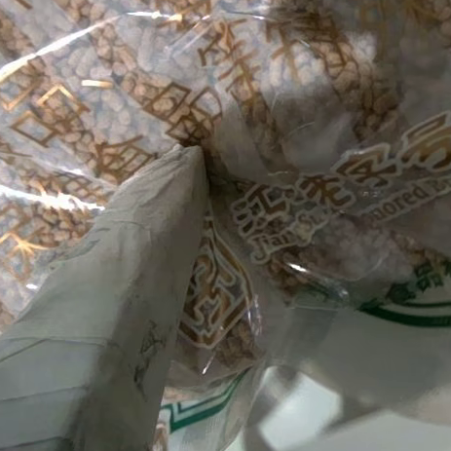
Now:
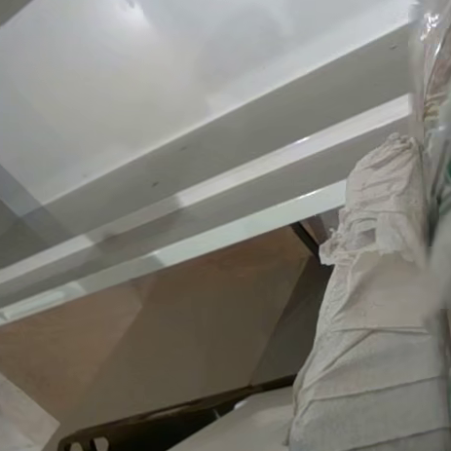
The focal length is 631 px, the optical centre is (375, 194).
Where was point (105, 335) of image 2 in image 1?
out of view
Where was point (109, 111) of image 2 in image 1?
out of view
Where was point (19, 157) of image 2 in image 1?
out of view
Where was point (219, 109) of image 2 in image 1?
out of view
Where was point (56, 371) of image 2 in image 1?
out of view
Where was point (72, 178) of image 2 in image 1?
out of view
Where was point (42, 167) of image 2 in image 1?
out of view
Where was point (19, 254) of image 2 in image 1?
out of view
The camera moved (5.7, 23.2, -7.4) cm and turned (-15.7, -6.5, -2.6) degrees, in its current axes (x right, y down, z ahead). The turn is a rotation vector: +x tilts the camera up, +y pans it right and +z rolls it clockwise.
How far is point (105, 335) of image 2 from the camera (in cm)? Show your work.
In image 1: out of view, so can't triangulate
Depth by eye ≈ 168.7 cm
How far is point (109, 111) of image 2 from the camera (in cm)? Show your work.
In image 1: out of view, so can't triangulate
Depth by eye ≈ 71.1 cm
